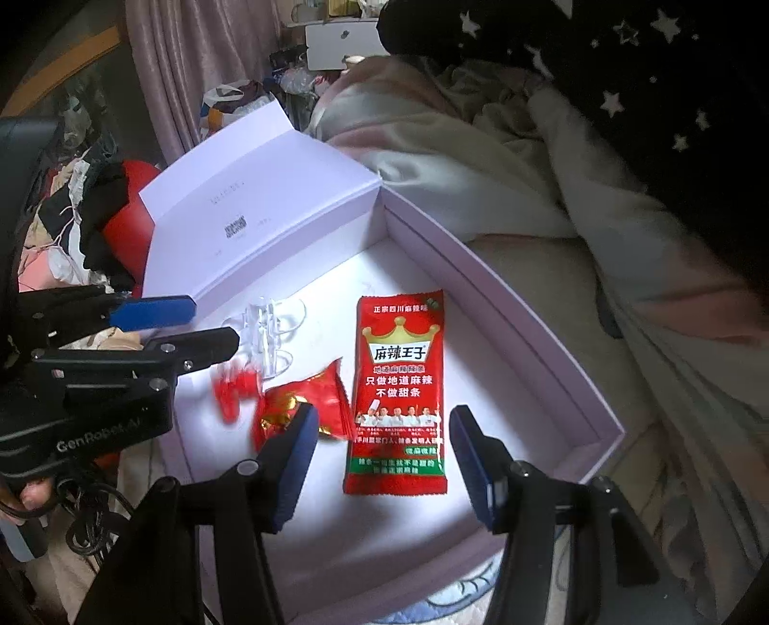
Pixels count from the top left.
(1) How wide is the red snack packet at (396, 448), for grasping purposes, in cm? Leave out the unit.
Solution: 5.5
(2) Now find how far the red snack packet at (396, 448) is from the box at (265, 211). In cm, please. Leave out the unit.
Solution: 19.5
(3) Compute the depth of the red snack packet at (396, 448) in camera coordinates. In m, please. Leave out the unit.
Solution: 0.163
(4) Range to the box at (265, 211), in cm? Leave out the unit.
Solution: 20.8
